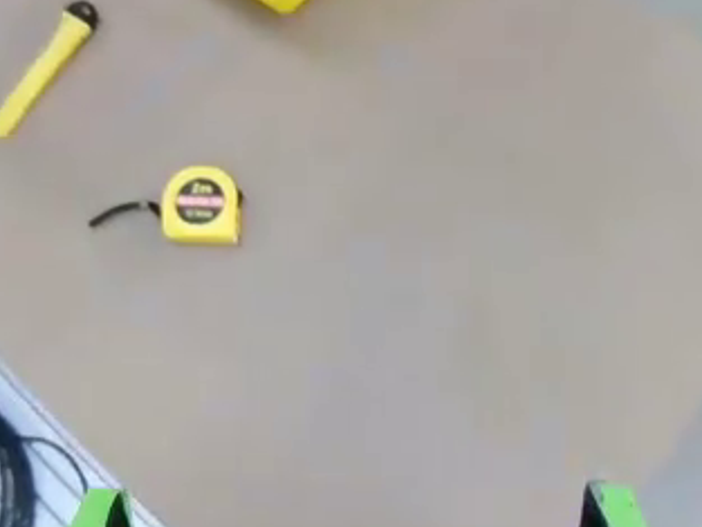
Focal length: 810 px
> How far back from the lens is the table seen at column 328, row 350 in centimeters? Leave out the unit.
60.0
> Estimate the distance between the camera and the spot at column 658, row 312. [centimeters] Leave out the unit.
59.4
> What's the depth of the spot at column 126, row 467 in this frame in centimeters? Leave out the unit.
58.2
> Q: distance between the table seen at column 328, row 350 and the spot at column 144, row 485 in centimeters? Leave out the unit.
17.1
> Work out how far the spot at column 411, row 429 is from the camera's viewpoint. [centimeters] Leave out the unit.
58.0
